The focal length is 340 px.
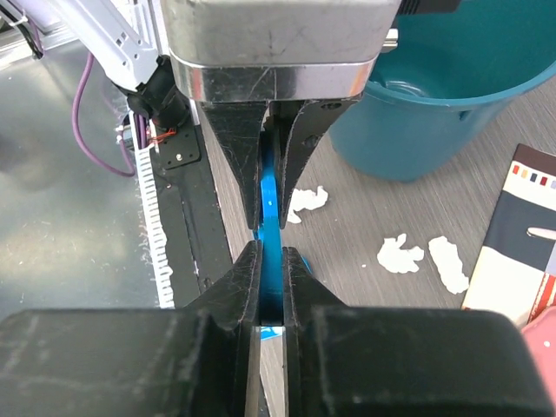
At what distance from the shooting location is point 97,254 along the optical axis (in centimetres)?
56.7

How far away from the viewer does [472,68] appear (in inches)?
17.76

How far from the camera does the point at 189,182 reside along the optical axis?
57.6 centimetres

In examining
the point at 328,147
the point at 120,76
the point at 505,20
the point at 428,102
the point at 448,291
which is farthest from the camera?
the point at 328,147

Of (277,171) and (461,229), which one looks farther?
(461,229)

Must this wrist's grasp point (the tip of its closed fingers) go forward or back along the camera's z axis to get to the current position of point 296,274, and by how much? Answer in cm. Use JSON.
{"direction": "back", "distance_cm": 4.7}

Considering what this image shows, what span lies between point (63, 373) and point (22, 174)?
75.9cm

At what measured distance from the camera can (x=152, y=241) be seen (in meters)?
0.557

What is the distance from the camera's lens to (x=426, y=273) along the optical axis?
489 mm

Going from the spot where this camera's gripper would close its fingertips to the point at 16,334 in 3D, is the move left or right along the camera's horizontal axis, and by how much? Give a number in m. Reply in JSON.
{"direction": "left", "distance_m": 0.023}

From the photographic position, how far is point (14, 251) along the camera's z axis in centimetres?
58.9

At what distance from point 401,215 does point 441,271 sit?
0.317ft

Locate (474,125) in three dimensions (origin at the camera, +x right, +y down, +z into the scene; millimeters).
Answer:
(186, -78, 320)

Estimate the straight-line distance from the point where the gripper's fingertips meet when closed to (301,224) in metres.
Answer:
0.386

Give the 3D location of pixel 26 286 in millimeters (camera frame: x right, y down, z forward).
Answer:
(-428, 132, 569)

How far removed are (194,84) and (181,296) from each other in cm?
46.9

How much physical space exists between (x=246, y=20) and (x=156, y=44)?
0.670 meters

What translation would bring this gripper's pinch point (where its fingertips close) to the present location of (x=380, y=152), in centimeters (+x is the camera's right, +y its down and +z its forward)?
(12.2, -8.3, 24.8)

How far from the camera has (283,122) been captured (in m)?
0.151

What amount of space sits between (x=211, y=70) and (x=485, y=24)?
436 millimetres

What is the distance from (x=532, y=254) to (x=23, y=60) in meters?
0.991

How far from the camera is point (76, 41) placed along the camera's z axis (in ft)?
2.274

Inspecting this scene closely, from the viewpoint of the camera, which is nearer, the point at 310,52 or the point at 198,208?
the point at 310,52

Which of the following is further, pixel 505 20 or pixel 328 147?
pixel 328 147

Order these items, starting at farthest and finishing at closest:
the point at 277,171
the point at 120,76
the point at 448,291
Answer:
the point at 448,291 > the point at 120,76 > the point at 277,171

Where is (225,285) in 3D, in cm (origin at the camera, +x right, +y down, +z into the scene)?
(-1.5, 2.1, 9.4)

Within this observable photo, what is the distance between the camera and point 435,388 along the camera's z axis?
0.097 feet
